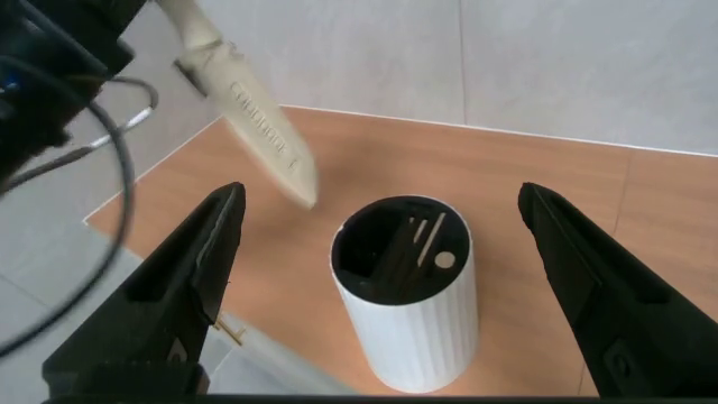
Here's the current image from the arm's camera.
the spot at (71,254) camera range	90.6 centimetres
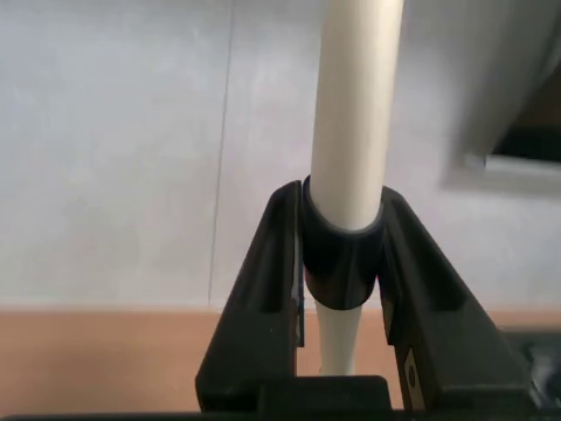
the spot at (408,185) camera range	68.9 centimetres
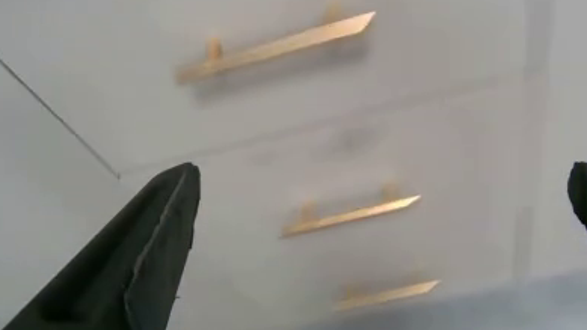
the spot at (264,104) camera range	39.1 centimetres
